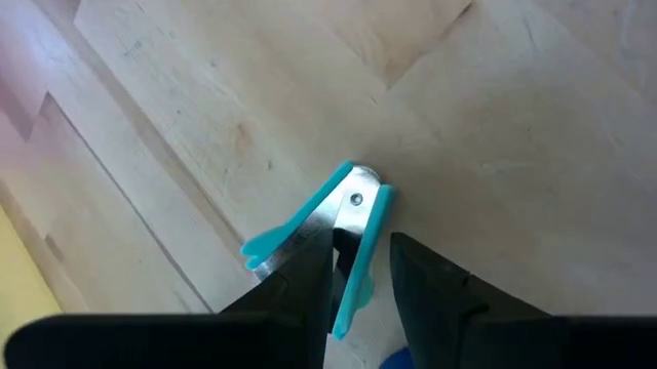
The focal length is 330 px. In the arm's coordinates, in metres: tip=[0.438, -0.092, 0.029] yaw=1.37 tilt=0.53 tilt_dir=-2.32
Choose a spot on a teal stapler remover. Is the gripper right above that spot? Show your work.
Teal stapler remover: pixel (339, 219)
Going straight down, the gripper lands at: (362, 246)
Error right in the picture ≈ -0.006 m
Error up in the picture ≈ 0.009 m
Picture right, in the arm's axes = (cos(yaw), sin(yaw)) = (cos(1.37), sin(1.37)) = (0.199, 0.980)
Picture up, in the arm's axes = (-sin(yaw), cos(yaw)) = (-0.980, 0.199)
Move = error right * picture right + error up * picture up = -0.006 * (0.199, 0.980) + 0.009 * (-0.980, 0.199) = (-0.010, -0.004) m
Goal = tip + move = (0.438, -0.092) + (-0.010, -0.004) = (0.428, -0.096) m
Distance to move = sqrt((-0.010)^2 + (-0.004)^2) = 0.011 m
Lined up (within 0.02 m)? 0.011 < 0.02, so yes
